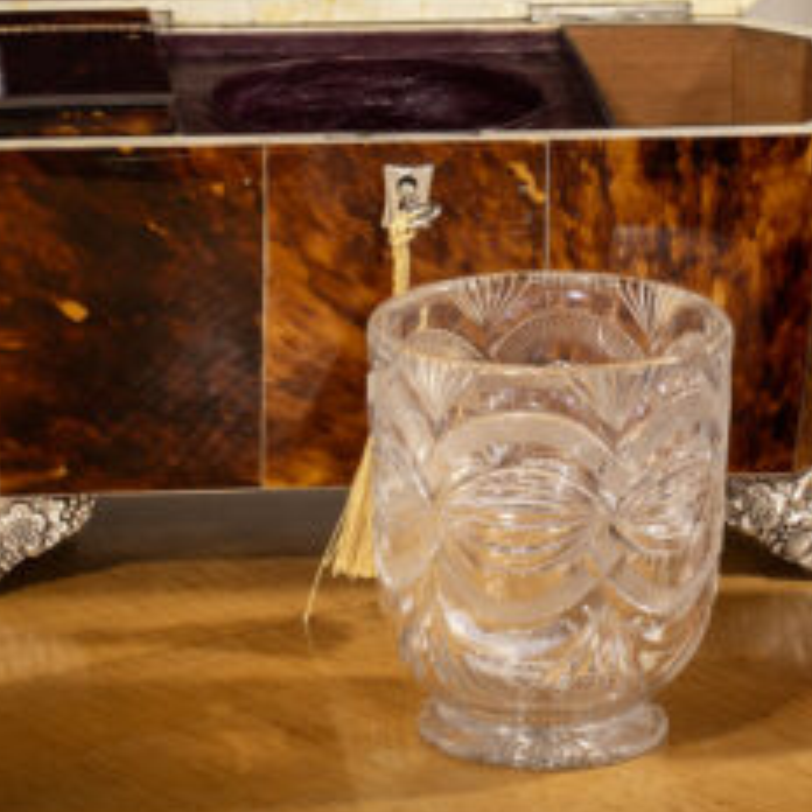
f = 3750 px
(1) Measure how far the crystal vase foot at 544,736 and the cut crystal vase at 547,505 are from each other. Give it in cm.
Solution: 6.9 cm.
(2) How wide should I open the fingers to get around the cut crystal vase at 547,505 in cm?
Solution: 9.3 cm.
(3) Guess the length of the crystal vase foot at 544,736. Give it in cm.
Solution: 6.7 cm.
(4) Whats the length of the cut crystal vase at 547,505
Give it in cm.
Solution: 13.3 cm.
